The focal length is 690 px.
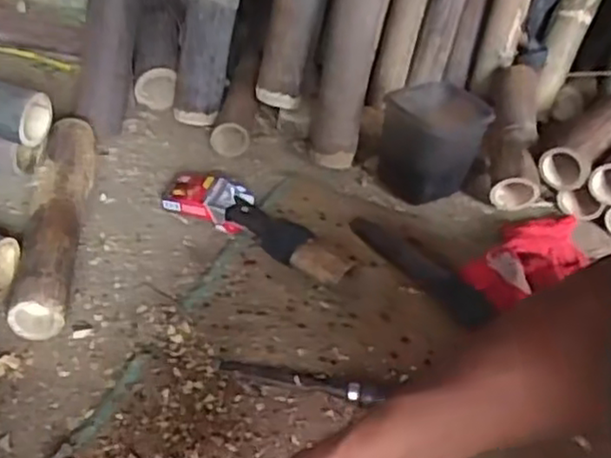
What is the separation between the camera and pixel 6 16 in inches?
45.53

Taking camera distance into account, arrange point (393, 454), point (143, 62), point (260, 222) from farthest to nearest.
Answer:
1. point (143, 62)
2. point (260, 222)
3. point (393, 454)

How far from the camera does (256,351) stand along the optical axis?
0.703 meters

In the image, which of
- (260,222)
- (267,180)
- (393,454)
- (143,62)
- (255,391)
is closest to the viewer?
(393,454)

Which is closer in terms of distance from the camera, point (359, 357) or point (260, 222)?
point (359, 357)

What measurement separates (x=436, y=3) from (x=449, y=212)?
13.75 inches

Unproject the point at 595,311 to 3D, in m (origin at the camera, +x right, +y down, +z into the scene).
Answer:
(0.163, 0.049, 0.432)

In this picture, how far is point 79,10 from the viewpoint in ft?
4.148

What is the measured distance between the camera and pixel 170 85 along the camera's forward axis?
1.020 metres

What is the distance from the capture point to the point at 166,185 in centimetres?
90.0

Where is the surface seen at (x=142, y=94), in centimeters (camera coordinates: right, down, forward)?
(-24.6, -20.3, 102.5)

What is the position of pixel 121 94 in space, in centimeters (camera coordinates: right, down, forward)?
(-25.1, -18.3, 92.6)

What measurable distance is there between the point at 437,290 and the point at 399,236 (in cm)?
10.5

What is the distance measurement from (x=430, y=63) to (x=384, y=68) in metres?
0.076

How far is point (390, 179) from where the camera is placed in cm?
95.9

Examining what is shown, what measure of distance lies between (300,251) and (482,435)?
39.1 cm

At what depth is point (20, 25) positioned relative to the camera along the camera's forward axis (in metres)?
1.149

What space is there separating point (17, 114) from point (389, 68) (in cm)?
57.8

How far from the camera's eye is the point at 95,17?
1.012m

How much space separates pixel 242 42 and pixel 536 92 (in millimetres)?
495

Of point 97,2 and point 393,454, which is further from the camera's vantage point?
point 97,2

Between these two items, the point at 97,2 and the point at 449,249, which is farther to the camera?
the point at 97,2

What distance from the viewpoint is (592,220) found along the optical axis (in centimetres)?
97.0
